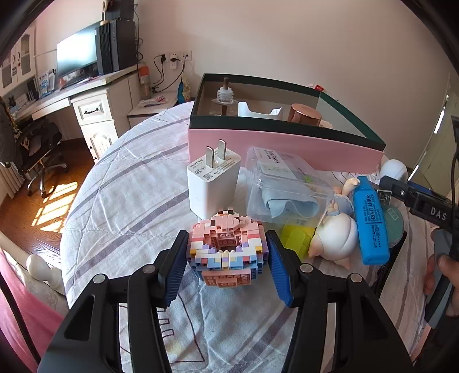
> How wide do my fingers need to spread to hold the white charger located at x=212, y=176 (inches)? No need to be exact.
Approximately 2 inches
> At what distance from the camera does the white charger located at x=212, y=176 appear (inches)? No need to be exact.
Approximately 5 inches
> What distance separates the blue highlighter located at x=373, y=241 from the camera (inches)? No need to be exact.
Approximately 3 inches
